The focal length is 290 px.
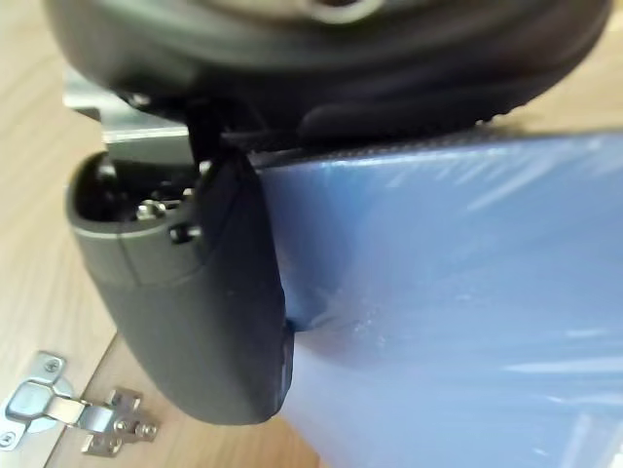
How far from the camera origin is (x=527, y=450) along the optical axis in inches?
3.82

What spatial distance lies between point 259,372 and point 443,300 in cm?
4.8

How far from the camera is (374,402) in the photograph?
0.384ft

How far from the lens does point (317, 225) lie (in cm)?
7.4

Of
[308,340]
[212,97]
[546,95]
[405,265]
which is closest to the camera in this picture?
[212,97]

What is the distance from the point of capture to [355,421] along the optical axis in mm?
136

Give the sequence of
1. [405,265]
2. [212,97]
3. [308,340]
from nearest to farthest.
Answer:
1. [212,97]
2. [405,265]
3. [308,340]

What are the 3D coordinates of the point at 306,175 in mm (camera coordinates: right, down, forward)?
(-3, -15, 69)

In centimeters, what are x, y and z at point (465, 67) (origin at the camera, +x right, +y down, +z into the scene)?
(2.3, -2.6, 4.6)

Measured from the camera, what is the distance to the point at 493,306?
0.220 ft

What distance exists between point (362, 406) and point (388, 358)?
0.140ft

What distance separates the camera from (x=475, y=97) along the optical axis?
2.01 inches

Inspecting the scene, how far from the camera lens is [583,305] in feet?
0.20

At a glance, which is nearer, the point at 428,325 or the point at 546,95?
the point at 428,325

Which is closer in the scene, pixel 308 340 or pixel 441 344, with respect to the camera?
pixel 441 344

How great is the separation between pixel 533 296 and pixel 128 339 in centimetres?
8.8

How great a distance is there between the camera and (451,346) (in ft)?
0.26

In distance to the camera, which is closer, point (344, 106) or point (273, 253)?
point (344, 106)

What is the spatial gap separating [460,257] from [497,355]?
0.03m

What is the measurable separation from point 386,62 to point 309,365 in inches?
4.14

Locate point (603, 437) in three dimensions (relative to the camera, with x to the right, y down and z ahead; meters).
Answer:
(0.078, 0.055, 0.078)

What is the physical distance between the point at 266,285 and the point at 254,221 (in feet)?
0.05

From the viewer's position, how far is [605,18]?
0.04m
